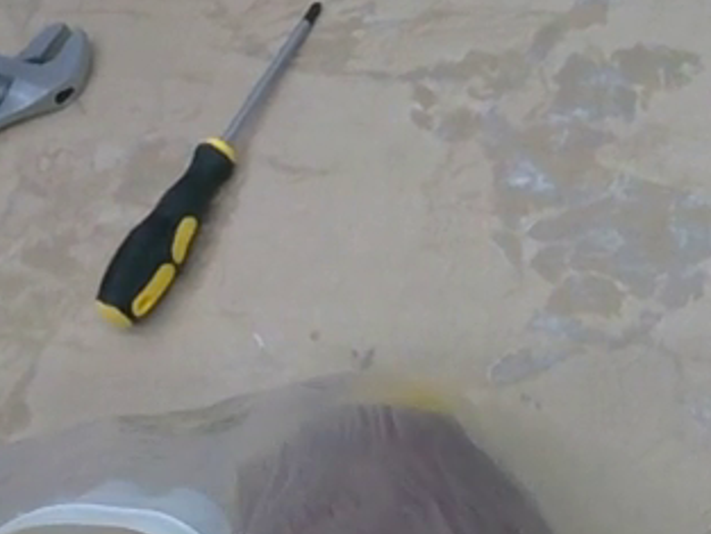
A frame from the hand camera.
The distance between the lens and the spot at [316, 194] is 478 millimeters.
By my estimate, the spot at [578, 171] is 445 millimeters from the camera.
From the camera's viewpoint, the closer of the spot at [221, 455] and the spot at [214, 135] is the spot at [221, 455].
From the lens, the spot at [130, 296] is about 452 millimeters away.
Looking through the camera, the spot at [662, 232] is about 421 millimeters away.
The estimated depth of the spot at [73, 412] from the camera is 461 millimeters.
The distance from the spot at [130, 296] to the spot at [221, 455] is 88 millimeters.
In the real scene, the spot at [578, 171] and the spot at [316, 194] are separated by 120 millimeters, point to point.
